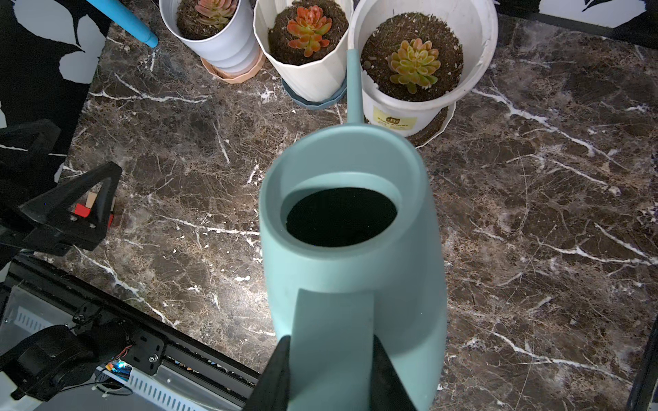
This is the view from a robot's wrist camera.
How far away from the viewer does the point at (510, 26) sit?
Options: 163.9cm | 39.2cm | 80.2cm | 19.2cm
39.2cm
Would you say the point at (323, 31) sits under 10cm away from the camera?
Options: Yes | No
No
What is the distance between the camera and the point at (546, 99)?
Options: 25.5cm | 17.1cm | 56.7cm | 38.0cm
38.0cm
